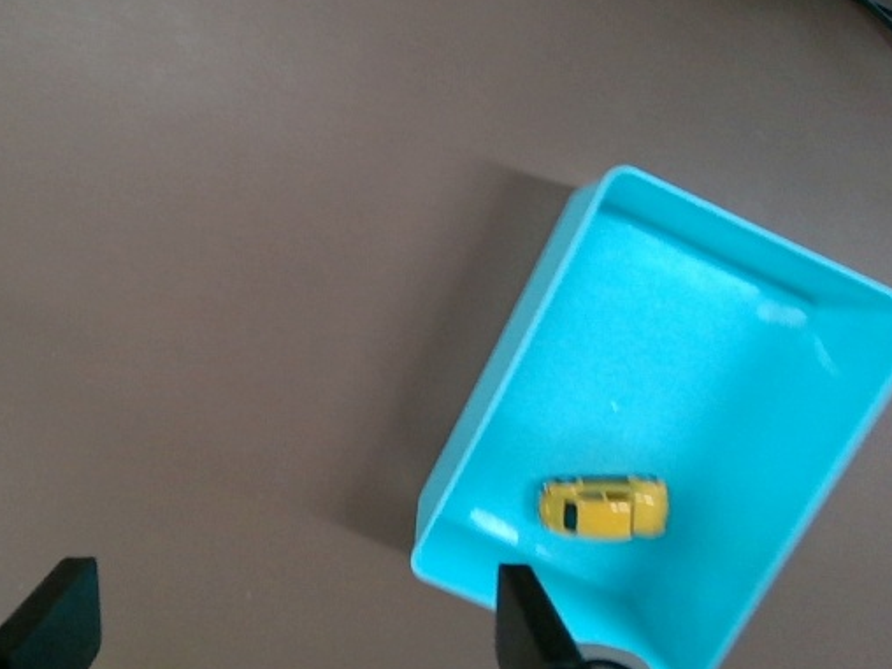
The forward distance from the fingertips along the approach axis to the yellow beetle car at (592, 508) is 0.36 m.
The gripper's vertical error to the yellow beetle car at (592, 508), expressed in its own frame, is 0.13 m down.
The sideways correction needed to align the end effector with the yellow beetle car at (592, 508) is 0.21 m right.
